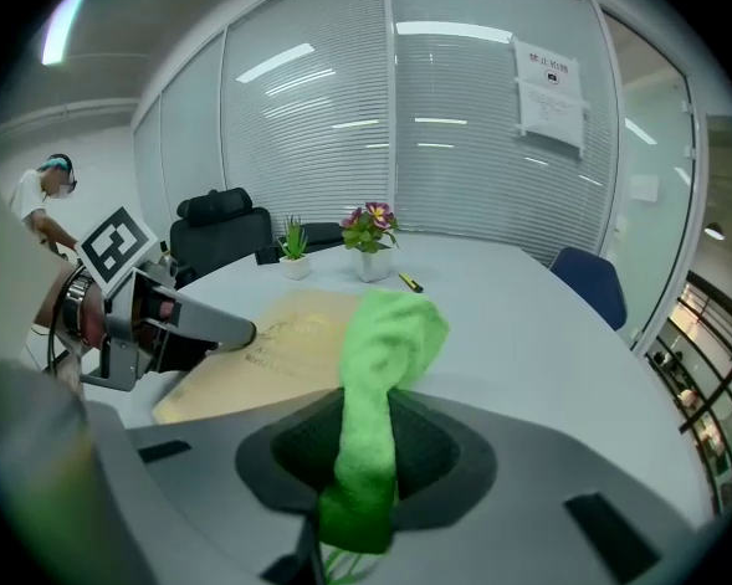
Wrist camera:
- distance from camera to the bright green fleecy cloth @ (389, 343)?
- 4.4 inches.
- I'd like to know the distance between the bright green fleecy cloth @ (389, 343) and the spot at (474, 293).
- 11.3 inches.
- checking depth order, the spot at (423, 244) or the spot at (256, 316) nearer the camera?
- The spot at (256, 316).
